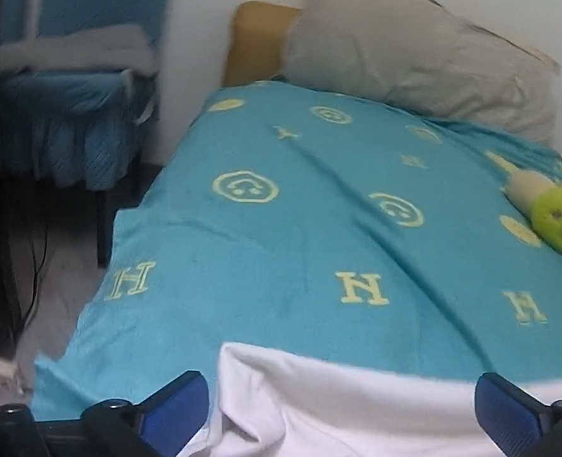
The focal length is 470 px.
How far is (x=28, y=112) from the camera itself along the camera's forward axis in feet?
2.69

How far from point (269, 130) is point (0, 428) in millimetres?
689

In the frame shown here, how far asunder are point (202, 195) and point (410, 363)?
0.30 meters

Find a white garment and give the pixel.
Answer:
[370, 426]

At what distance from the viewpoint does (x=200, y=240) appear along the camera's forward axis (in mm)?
438

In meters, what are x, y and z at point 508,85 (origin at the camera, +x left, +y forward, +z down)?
(-0.531, 1.003, -0.355)

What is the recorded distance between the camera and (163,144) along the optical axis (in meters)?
1.34

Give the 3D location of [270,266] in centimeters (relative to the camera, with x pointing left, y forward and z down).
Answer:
(0.9, 41.6, 3.3)

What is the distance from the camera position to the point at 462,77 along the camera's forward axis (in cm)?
99.3

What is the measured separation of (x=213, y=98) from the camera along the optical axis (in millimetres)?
997

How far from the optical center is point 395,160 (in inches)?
29.32

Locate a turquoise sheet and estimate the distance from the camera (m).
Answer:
(313, 230), 0.488 m

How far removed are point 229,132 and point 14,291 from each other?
0.50 meters

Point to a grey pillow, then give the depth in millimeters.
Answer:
(421, 60), 992 millimeters

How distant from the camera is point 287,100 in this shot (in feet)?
3.01

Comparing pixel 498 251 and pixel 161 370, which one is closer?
pixel 161 370

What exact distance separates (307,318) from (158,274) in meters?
0.13

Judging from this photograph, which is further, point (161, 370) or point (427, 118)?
point (427, 118)

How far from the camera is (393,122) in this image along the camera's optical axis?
95.3cm

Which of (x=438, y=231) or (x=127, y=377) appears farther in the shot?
(x=438, y=231)
